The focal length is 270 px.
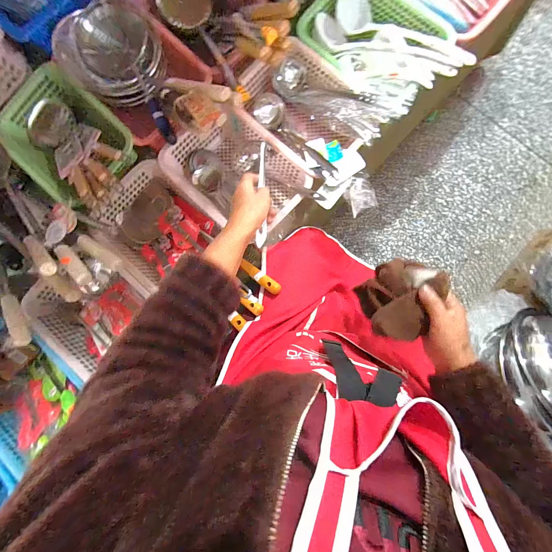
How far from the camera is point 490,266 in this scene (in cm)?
101.7

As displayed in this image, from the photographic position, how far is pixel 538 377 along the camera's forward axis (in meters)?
0.63

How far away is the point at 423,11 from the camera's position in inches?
23.26

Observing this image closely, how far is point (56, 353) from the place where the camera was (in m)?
0.57

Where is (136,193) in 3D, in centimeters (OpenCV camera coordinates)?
(-32.9, -19.5, 63.2)

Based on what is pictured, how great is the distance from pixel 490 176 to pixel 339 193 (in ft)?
2.87

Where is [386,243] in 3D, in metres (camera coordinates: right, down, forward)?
(0.433, -0.129, 1.052)

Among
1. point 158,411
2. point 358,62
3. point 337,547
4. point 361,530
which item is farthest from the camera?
point 358,62

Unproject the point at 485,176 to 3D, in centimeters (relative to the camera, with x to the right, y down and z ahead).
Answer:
(81.8, -39.0, 104.4)

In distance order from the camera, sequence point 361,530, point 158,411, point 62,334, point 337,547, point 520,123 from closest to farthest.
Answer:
point 337,547, point 361,530, point 158,411, point 62,334, point 520,123

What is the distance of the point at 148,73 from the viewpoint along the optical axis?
60.6 cm

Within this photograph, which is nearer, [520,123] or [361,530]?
[361,530]

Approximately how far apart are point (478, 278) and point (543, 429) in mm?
547

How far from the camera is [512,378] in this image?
2.142 feet

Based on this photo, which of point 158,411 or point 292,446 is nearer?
point 292,446

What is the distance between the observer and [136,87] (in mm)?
603

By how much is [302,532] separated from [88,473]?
5.00 inches

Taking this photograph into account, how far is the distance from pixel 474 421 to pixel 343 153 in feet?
1.68

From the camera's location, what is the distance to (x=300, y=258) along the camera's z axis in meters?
0.55

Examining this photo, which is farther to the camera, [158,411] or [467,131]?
[467,131]

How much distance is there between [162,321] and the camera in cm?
32.0

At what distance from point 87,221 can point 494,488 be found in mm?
725

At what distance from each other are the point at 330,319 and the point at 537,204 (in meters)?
1.07
